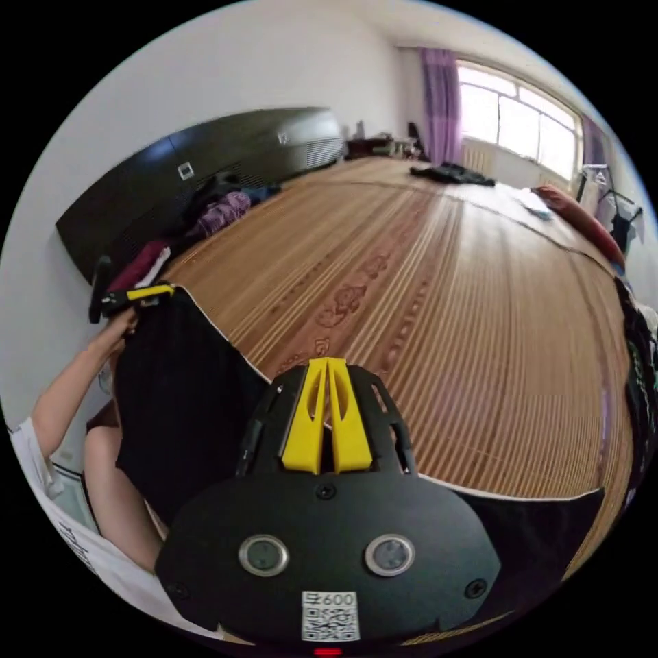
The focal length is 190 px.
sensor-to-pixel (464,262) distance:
0.403 metres
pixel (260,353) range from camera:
0.336 metres
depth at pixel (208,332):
0.366 metres
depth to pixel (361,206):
0.643 metres
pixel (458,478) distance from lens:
0.172 metres
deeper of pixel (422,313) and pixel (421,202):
pixel (421,202)
